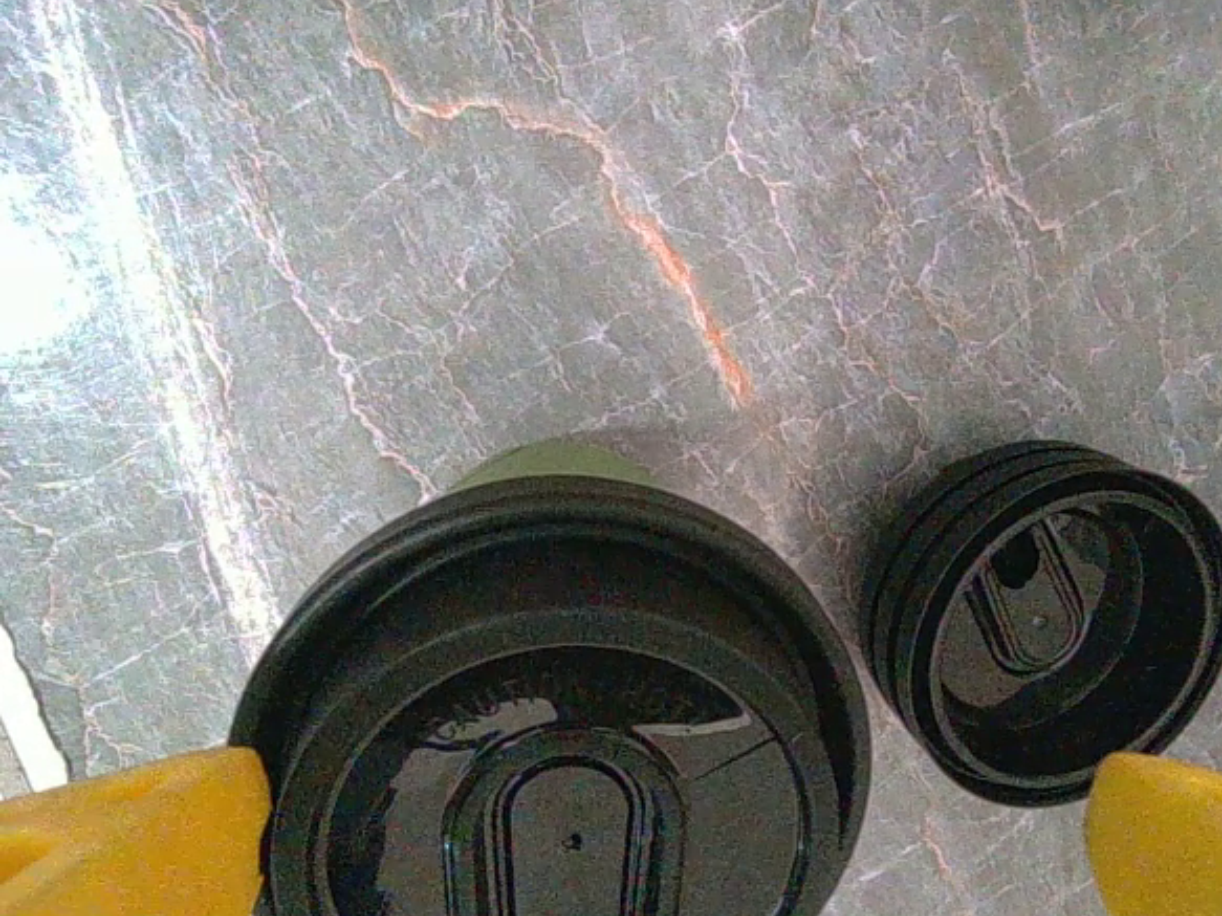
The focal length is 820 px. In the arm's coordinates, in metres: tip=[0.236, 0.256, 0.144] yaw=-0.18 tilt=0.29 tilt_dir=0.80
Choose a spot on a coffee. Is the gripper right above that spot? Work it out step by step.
Coffee: pixel (550, 713)
Where the gripper would land: (679, 779)
Error right in the picture ≈ -0.014 m
Error up in the picture ≈ 0.010 m
Picture right, in the arm's axes = (cos(yaw), sin(yaw)) = (cos(-0.18), sin(-0.18)) = (0.984, -0.179)
Picture up, in the arm's axes = (-sin(yaw), cos(yaw)) = (0.179, 0.984)
Move = error right * picture right + error up * picture up = -0.014 * (0.984, -0.179) + 0.010 * (0.179, 0.984) = (-0.012, 0.012) m
New position = tip + move = (0.236, 0.256) + (-0.012, 0.012) = (0.224, 0.268) m
Distance to move = sqrt((-0.012)^2 + 0.012^2) = 0.017 m
Lined up (within 0.02 m)? 0.017 < 0.02, so yes
